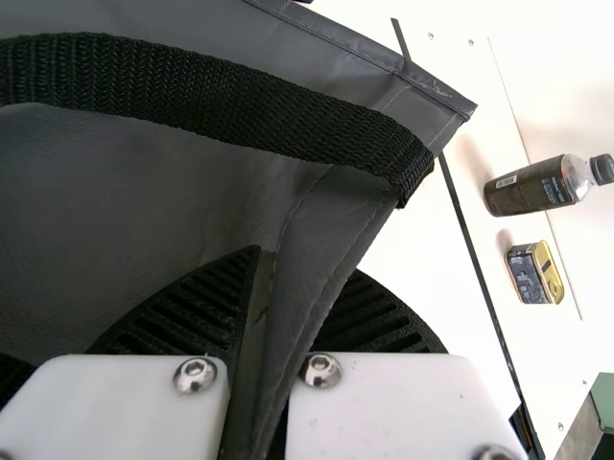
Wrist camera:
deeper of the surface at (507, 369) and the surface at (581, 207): the surface at (581, 207)
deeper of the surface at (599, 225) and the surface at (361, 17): the surface at (599, 225)
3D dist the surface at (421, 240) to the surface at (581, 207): 0.41 metres
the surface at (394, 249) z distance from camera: 0.44 metres
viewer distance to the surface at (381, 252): 0.43 metres
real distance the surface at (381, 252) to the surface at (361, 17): 0.32 metres
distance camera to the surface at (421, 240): 0.47 metres
